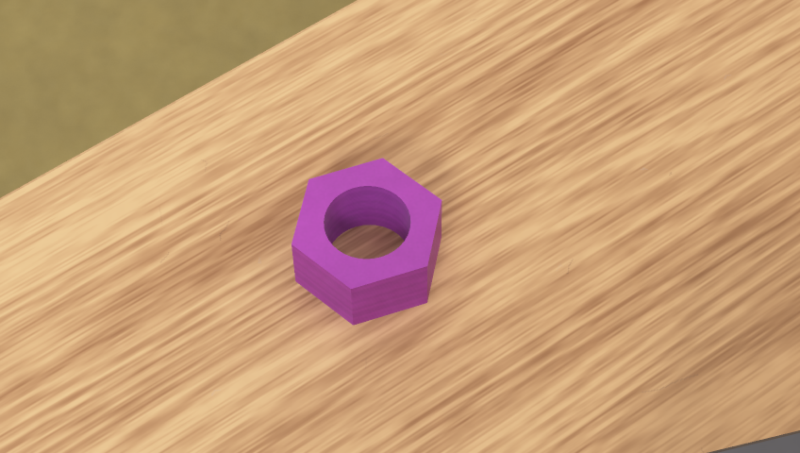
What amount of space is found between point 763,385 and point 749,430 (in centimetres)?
1.2

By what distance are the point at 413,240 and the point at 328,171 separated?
0.041 metres

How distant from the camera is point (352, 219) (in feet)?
1.458

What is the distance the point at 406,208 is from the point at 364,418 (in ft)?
0.166

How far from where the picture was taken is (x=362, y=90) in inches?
18.52

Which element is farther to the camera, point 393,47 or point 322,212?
point 393,47

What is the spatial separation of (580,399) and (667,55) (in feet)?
0.340

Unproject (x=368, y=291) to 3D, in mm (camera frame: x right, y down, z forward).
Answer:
(-7, 15, 422)

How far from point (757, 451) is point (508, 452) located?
11.3cm

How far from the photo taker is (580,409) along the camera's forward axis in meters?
0.421

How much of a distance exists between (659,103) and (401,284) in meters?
0.090

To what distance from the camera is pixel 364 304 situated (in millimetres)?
426

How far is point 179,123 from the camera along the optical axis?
465mm

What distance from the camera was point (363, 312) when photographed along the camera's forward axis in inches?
16.91

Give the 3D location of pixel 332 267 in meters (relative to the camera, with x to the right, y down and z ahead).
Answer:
(-0.015, 0.009, 0.422)

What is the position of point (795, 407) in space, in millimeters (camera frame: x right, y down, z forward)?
(91, 41, 420)

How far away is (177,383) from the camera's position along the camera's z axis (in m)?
0.425

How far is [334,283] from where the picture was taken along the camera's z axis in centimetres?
42.3

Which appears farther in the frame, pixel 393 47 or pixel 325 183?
pixel 393 47

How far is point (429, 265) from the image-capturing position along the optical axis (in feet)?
1.401

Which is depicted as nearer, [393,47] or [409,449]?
[409,449]
